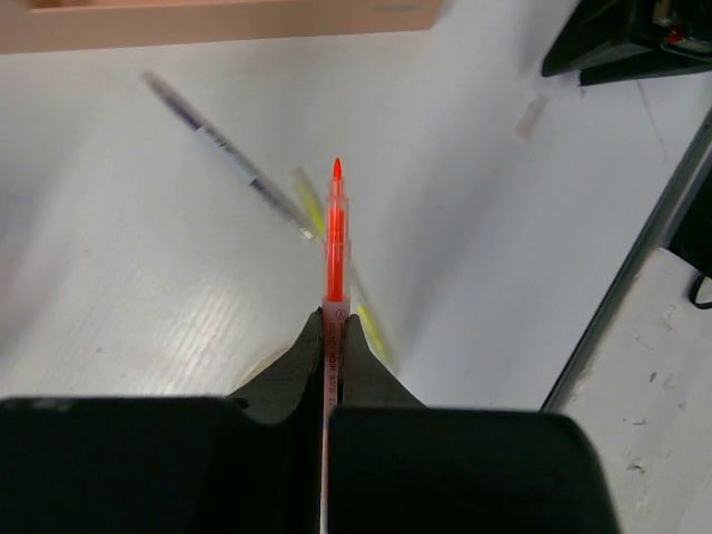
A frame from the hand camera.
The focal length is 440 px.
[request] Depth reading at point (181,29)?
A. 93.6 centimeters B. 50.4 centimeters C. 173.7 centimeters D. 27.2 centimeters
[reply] D. 27.2 centimeters
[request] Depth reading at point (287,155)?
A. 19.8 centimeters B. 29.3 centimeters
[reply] B. 29.3 centimeters
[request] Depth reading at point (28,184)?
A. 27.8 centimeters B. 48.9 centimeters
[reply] A. 27.8 centimeters
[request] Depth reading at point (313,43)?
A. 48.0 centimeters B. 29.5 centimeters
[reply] B. 29.5 centimeters
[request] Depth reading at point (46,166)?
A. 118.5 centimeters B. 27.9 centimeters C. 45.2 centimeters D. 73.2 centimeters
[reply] B. 27.9 centimeters
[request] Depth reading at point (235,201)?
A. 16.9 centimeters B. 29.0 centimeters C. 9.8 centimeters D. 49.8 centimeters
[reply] B. 29.0 centimeters
